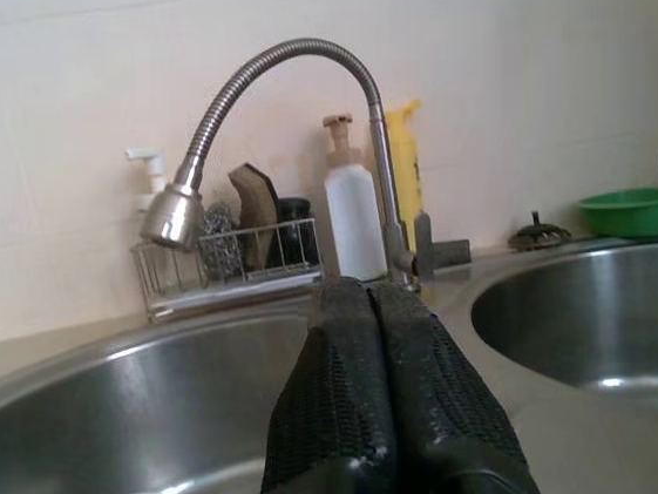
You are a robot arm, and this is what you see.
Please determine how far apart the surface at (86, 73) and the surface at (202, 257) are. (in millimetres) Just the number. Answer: 247
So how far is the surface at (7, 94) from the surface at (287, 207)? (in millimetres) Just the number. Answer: 333
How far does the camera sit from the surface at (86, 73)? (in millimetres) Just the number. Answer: 542
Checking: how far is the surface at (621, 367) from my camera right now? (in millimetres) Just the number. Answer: 519
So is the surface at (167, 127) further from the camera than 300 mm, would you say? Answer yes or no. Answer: yes
